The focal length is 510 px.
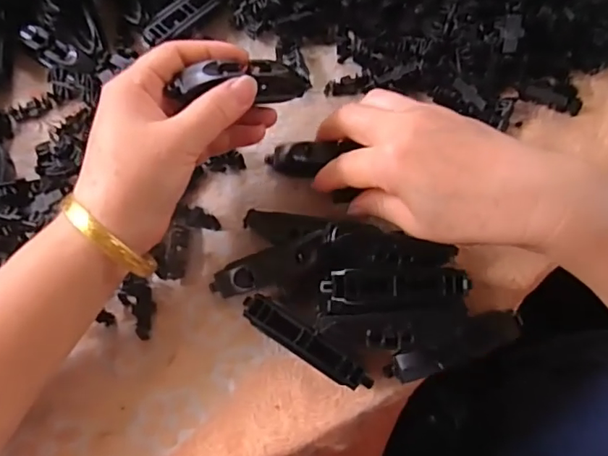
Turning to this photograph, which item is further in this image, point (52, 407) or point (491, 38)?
point (491, 38)

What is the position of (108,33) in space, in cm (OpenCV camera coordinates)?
(-14.1, -14.0, 37.0)

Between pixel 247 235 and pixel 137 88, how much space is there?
0.111 meters

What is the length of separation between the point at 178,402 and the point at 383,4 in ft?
0.962

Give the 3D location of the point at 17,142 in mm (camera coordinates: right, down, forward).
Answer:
(-193, -57, 345)

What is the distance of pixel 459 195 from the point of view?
24.8 cm

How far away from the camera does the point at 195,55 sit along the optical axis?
273mm

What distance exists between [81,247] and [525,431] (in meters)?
0.355

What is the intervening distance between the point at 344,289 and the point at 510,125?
0.164 meters

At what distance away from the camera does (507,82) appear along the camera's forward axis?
34.3cm

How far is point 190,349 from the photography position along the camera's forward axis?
0.982 ft

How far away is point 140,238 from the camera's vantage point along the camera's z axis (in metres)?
0.252

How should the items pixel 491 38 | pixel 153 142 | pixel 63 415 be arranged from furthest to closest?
1. pixel 491 38
2. pixel 63 415
3. pixel 153 142

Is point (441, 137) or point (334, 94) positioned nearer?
point (441, 137)

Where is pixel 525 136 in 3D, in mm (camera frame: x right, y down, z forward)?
(146, -60, 336)

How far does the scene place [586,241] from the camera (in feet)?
0.775

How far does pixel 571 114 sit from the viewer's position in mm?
339

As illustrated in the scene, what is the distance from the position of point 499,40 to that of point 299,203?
0.169 metres

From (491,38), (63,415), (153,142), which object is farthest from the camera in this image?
(491,38)

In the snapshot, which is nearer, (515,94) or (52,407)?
(52,407)

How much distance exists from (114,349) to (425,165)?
205mm

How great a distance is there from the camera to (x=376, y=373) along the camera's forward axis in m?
0.291

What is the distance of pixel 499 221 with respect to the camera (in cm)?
24.6
